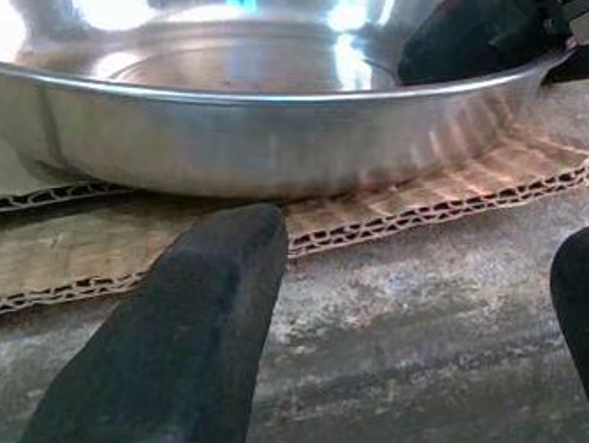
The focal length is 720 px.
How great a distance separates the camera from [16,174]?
0.19 m

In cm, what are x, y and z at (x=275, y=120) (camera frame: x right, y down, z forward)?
(-0.4, -2.0, 13.9)

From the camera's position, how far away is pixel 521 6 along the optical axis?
0.17 m

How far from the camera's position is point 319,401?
13.8 centimetres

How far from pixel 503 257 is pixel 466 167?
0.03 meters

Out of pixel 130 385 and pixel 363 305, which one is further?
pixel 363 305

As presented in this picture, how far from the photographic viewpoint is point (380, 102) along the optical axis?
5.48 inches

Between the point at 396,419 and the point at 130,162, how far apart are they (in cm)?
7.6

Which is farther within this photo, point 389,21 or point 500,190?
point 389,21

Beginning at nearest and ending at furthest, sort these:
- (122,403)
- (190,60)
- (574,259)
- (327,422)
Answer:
1. (122,403)
2. (574,259)
3. (327,422)
4. (190,60)

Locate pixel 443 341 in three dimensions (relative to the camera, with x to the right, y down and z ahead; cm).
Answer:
(3.0, 2.4, 14.3)

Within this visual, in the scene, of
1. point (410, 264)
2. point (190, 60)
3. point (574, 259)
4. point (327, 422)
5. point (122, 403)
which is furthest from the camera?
point (190, 60)

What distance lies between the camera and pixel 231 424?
0.251ft

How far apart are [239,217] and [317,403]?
0.05 m

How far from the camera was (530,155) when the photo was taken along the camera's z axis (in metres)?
0.18

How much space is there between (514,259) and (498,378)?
2.9cm

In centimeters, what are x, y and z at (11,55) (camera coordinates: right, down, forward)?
(-8.8, -5.2, 23.0)

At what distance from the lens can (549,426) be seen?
0.504ft

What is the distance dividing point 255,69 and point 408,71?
0.06 m

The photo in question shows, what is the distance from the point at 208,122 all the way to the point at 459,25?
91mm

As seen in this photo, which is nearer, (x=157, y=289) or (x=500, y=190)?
(x=157, y=289)

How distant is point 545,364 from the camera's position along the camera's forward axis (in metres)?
0.14

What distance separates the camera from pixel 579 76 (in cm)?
19.0
